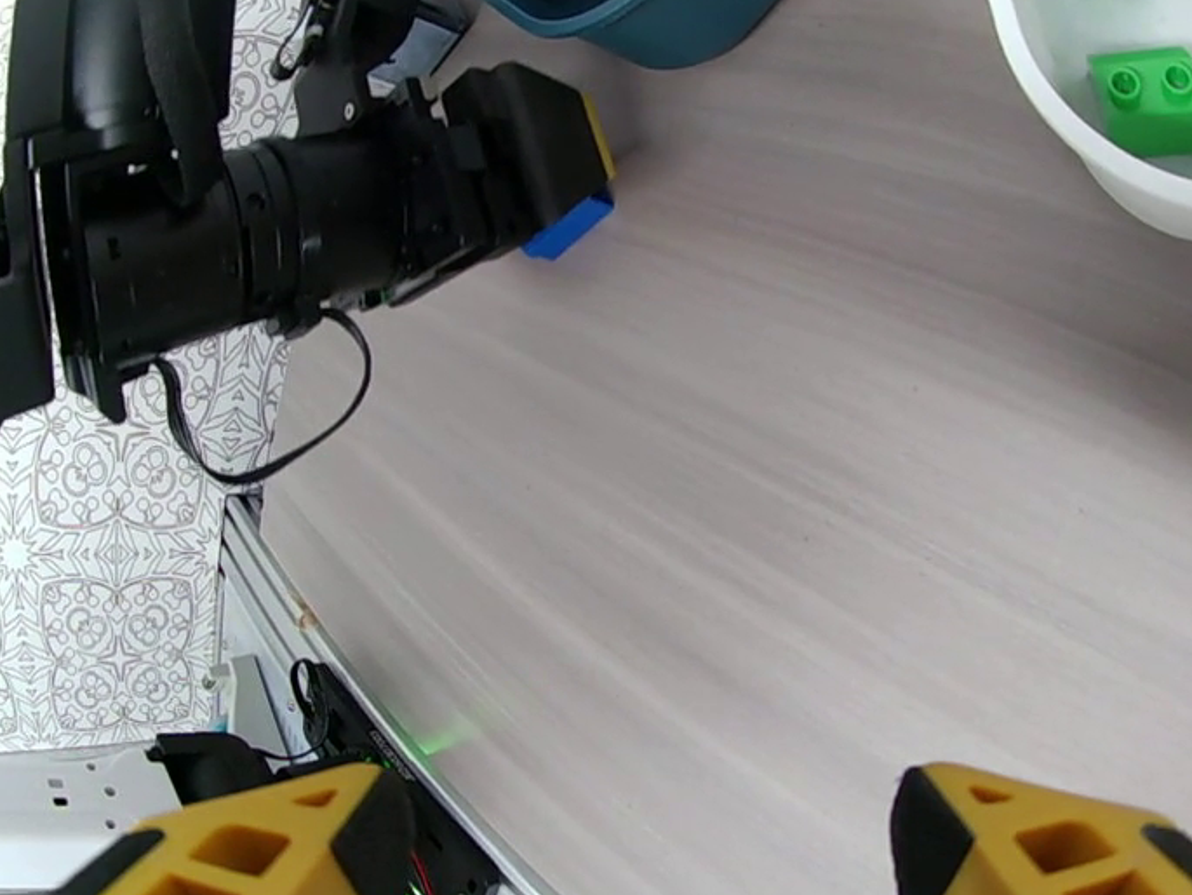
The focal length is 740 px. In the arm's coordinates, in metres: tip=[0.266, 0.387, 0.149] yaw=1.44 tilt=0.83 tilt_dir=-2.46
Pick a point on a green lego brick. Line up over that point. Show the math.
Green lego brick: at (1154, 100)
Spot straight below the gripper: (965, 635)
Offset right in the picture ≈ 0.072 m
Offset up in the picture ≈ 0.138 m
Picture right, in the arm's axes = (cos(yaw), sin(yaw)) = (cos(1.44), sin(1.44)) = (0.130, 0.991)
Picture up, in the arm's axes = (-sin(yaw), cos(yaw)) = (-0.991, 0.130)
Move = offset right · picture right + offset up · picture up = 0.072 · (0.130, 0.991) + 0.138 · (-0.991, 0.130) = (-0.127, 0.089) m
Goal = tip + move = (0.266, 0.387) + (-0.127, 0.089) = (0.139, 0.476) m
Length of the move = √((-0.127)² + 0.089²) = 0.155 m
Already lined up (within 0.02 m)? 0.155 ≥ 0.02, so no
